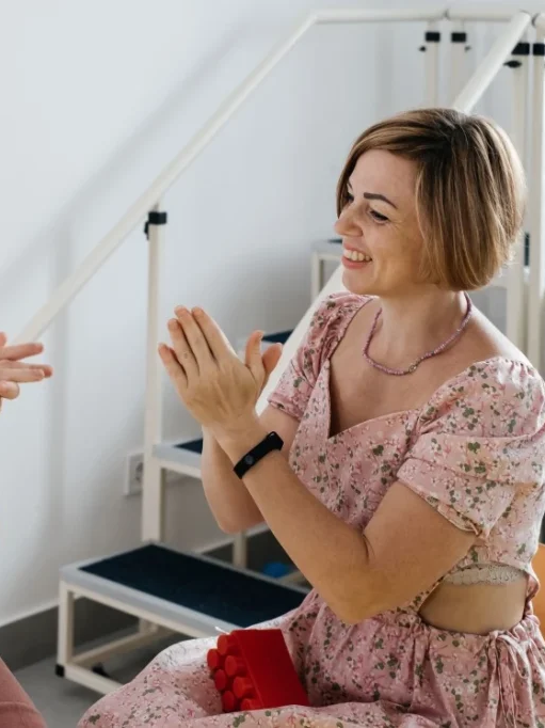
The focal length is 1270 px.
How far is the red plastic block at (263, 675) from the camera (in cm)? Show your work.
Edges: (209, 674), (297, 674)
Actual size ≈ 11.7 cm
Apparent size = 297 − 209 = 88 px
Distance from the camera = focal length × actual size ÷ apparent size = 1270 × 11.7 ÷ 88 = 168.9 cm
